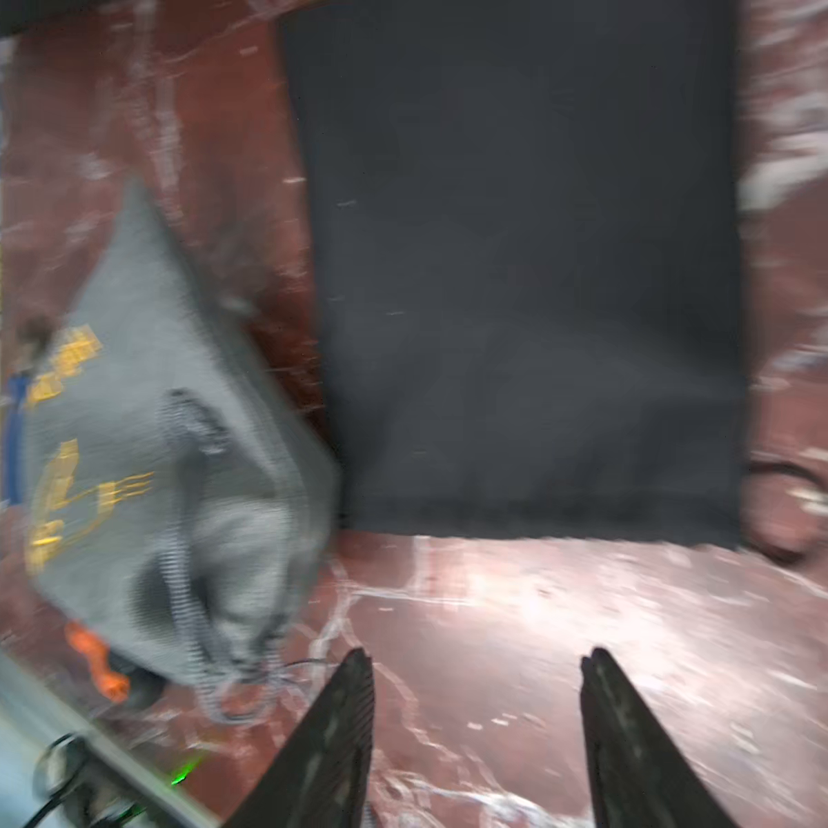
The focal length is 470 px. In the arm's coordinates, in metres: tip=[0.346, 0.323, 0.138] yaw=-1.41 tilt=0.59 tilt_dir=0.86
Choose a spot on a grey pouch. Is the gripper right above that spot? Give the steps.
Grey pouch: pixel (179, 475)
Where the gripper would land: (585, 526)
Offset right in the image ~ -0.174 m
Offset up in the image ~ 0.018 m
Image right, in the arm's axes = (cos(yaw), sin(yaw)) = (cos(-1.41), sin(-1.41)) = (0.160, -0.987)
Image up, in the arm's axes = (-sin(yaw), cos(yaw)) = (0.987, 0.160)
Move = offset right * image right + offset up * image up = -0.174 * (0.160, -0.987) + 0.018 * (0.987, 0.160) = (-0.010, 0.175) m
Goal = tip + move = (0.346, 0.323) + (-0.010, 0.175) = (0.336, 0.498) m
Distance to move = sqrt((-0.010)**2 + 0.175**2) = 0.175 m
Lined up (within 0.02 m)? 0.175 >= 0.02, so no
